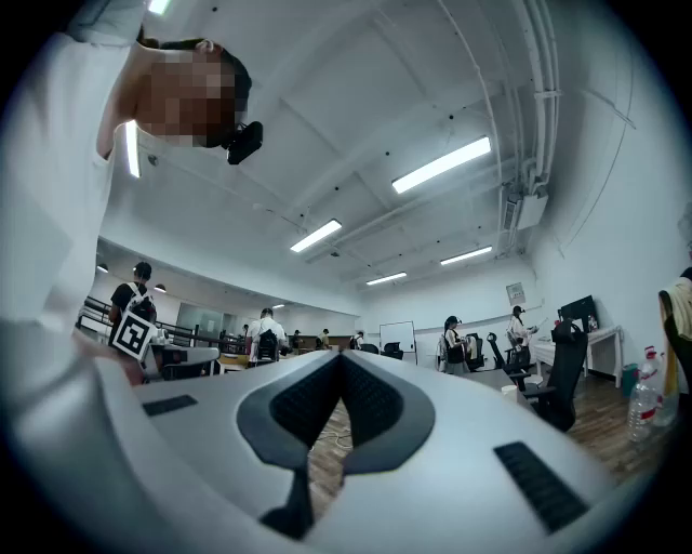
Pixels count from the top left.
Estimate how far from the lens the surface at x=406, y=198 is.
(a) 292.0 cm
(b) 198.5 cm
(a)
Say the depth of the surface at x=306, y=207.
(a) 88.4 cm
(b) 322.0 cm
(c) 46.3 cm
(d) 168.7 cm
(b)
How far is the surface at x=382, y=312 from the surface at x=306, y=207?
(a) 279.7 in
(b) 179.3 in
(b)
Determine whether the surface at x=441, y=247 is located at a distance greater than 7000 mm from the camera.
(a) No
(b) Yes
(a)
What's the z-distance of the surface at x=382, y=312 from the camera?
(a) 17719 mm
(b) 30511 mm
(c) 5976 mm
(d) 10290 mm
(c)
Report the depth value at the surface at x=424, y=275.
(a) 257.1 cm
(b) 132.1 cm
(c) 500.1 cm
(c)
